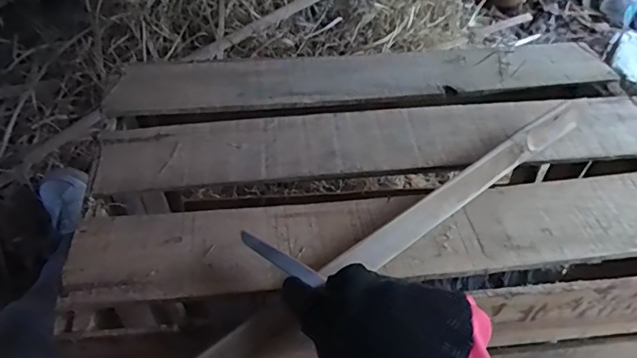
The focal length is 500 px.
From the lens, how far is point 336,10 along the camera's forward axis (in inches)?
43.75

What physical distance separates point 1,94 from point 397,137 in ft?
3.23

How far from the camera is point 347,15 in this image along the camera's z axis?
107.1 cm

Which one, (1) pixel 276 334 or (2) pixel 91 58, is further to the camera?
(2) pixel 91 58

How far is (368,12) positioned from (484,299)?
799mm

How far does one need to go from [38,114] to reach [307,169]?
2.555 ft

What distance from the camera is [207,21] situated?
3.369 ft

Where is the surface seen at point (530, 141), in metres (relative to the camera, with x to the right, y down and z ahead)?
(0.203, -0.035, 0.477)

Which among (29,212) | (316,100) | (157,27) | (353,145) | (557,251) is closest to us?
(557,251)

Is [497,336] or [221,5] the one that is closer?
[497,336]

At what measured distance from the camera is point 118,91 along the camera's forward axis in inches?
22.55

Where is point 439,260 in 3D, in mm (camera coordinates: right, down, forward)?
(101, 68, 407)

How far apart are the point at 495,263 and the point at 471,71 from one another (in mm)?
274

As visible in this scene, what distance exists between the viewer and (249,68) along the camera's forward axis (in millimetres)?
597

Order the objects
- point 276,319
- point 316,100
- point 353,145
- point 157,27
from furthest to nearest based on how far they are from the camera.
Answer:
point 157,27
point 316,100
point 353,145
point 276,319

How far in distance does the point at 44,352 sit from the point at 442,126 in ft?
1.72

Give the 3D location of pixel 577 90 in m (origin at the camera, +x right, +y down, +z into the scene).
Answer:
(0.301, -0.100, 0.584)

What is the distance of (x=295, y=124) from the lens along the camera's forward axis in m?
0.52

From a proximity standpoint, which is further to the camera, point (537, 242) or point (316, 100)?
point (316, 100)

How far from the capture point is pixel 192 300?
38.0cm

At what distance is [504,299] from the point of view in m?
0.40

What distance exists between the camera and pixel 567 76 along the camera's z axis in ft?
1.94

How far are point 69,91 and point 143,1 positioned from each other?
230 mm
